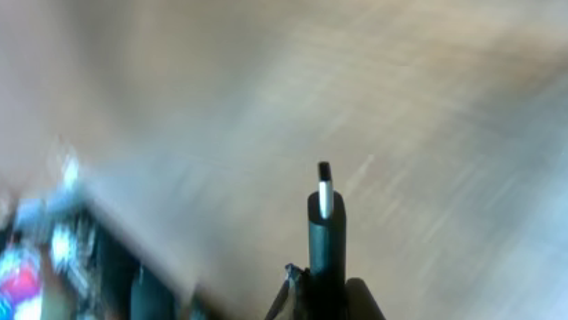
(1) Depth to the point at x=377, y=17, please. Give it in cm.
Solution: 14.4 cm from the camera.
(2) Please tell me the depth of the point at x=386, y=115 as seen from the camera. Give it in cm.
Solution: Roughly 16.4 cm from the viewpoint.
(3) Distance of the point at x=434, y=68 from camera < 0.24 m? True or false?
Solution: true
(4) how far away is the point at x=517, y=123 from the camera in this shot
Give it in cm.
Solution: Approximately 12.3 cm.
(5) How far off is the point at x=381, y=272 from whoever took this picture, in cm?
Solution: It's about 22.6 cm away.
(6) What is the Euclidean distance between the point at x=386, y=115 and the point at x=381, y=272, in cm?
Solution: About 9.7 cm apart.
